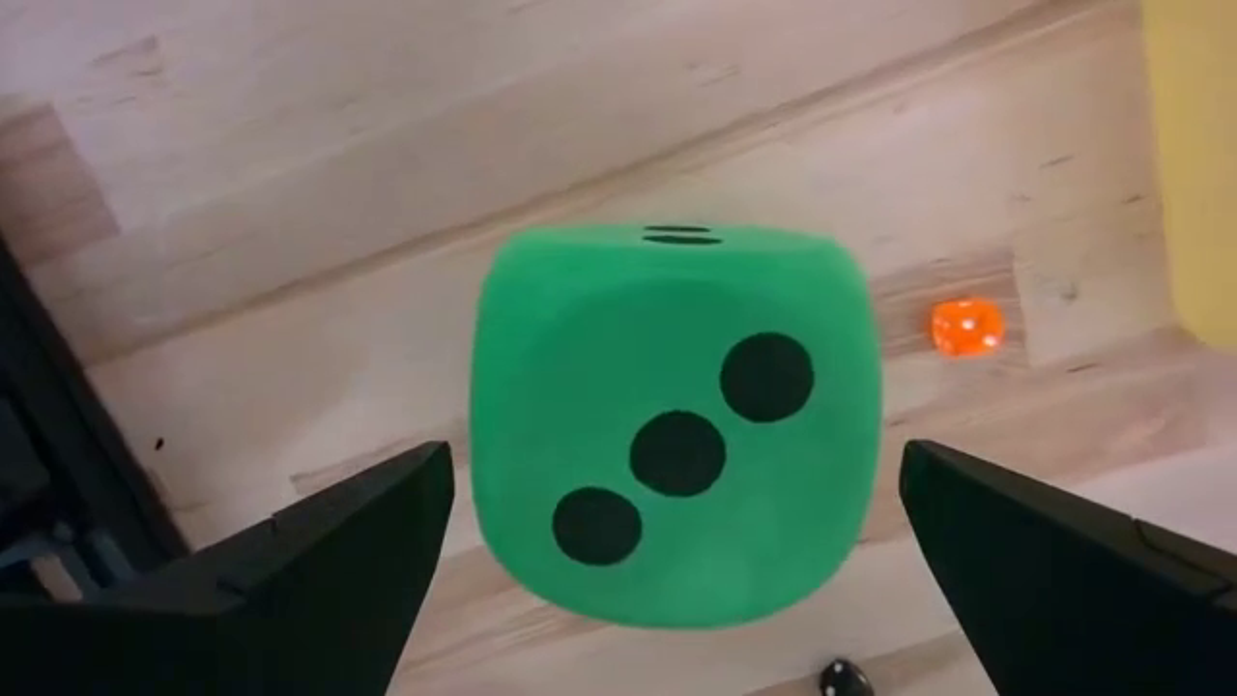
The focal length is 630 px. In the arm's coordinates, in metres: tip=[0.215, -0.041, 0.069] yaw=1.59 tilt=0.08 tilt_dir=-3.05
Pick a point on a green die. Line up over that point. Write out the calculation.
Green die: pixel (673, 426)
Spot straight below the gripper: (682, 463)
Offset right in the image ≈ -0.002 m
Offset up in the image ≈ 0.008 m
Image right, in the arm's axes = (cos(yaw), sin(yaw)) = (cos(1.59), sin(1.59)) = (-0.019, 1.000)
Image up, in the arm's axes = (-sin(yaw), cos(yaw)) = (-1.000, -0.019)
Move = offset right × image right + offset up × image up = -0.002 × (-0.019, 1.000) + 0.008 × (-1.000, -0.019) = (-0.008, -0.002) m
Target = tip + move = (0.215, -0.041) + (-0.008, -0.002) = (0.207, -0.043) m
Length of the move = √((-0.008)² + (-0.002)²) = 0.008 m
Lined up before the move (within 0.02 m)? 0.008 < 0.02, so yes
